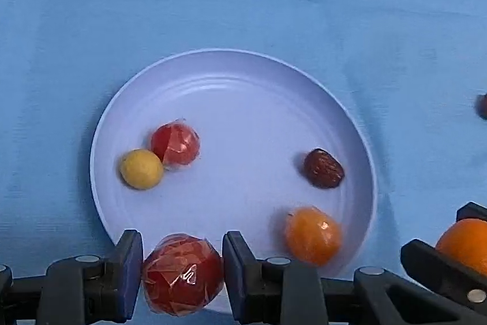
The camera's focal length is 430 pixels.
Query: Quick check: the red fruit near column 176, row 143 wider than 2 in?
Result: No
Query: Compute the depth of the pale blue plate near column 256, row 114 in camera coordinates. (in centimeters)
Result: Approx. 32.7 cm
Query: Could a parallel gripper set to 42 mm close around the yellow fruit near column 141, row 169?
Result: Yes
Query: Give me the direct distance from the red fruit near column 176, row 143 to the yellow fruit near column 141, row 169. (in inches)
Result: Approx. 1.2 in
